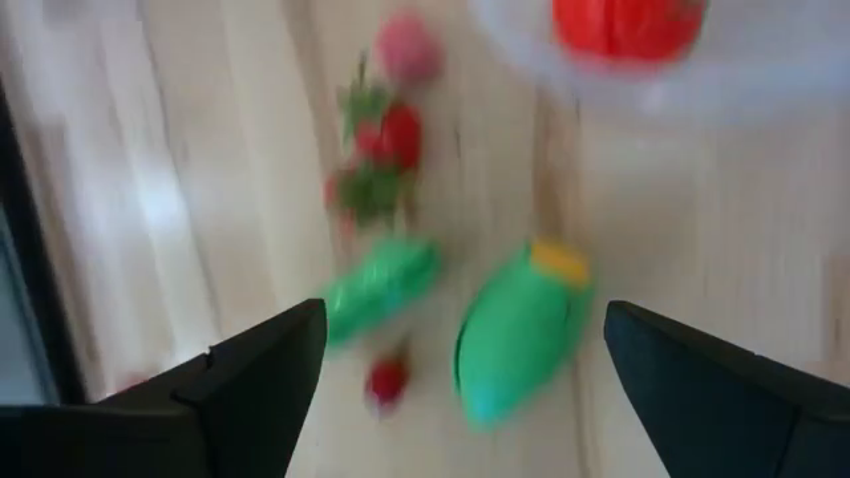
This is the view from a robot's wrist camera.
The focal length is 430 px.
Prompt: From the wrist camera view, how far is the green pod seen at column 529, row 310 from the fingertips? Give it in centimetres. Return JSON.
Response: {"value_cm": 6.3}

